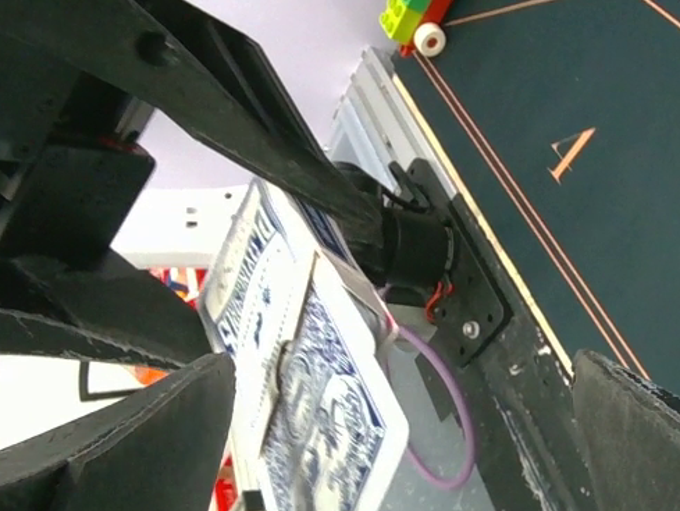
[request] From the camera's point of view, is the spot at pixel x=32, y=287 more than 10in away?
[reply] No.
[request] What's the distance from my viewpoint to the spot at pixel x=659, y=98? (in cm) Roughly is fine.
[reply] Maybe 35cm.
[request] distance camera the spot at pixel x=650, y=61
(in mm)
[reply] Maybe 363mm.
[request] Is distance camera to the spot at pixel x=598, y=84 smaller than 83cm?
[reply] Yes.
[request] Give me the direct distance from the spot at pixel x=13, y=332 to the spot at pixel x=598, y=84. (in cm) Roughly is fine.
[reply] ~37cm
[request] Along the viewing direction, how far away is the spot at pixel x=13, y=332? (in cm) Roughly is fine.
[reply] Somewhere near 18cm.
